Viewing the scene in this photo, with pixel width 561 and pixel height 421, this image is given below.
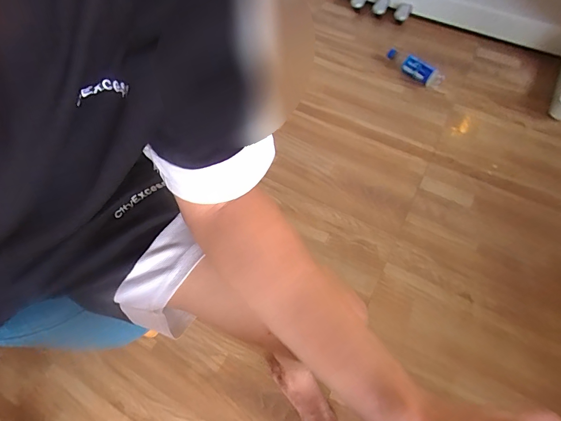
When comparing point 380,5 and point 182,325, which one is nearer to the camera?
point 182,325

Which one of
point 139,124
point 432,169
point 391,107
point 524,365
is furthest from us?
point 391,107

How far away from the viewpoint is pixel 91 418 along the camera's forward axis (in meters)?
0.78

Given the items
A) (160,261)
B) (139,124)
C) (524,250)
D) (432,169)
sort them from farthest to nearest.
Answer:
(432,169) → (524,250) → (160,261) → (139,124)

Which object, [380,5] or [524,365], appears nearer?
[524,365]

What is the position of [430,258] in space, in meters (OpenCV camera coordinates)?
(0.381, 0.123, 0.896)

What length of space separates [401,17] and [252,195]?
1231 millimetres

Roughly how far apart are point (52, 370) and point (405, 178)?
3.395 ft

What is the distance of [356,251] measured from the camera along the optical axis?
930 mm

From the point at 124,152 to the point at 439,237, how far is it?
84.1cm

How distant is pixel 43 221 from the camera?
0.961 ft

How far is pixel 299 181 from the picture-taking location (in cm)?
104.9

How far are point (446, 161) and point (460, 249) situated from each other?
253 mm

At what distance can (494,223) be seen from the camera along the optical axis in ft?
3.01

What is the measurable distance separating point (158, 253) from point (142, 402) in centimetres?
57.8

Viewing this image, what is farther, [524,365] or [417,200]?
[417,200]

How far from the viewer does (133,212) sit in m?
0.43

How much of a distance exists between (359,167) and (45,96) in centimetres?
91.8

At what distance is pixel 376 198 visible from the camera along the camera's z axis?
999mm

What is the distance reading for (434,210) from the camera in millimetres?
954

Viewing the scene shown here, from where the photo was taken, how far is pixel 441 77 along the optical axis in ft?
3.65

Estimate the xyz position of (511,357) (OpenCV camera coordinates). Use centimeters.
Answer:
(52.1, 33.2, 79.7)

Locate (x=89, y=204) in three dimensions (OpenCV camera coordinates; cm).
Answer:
(-16.2, -0.5, 30.0)
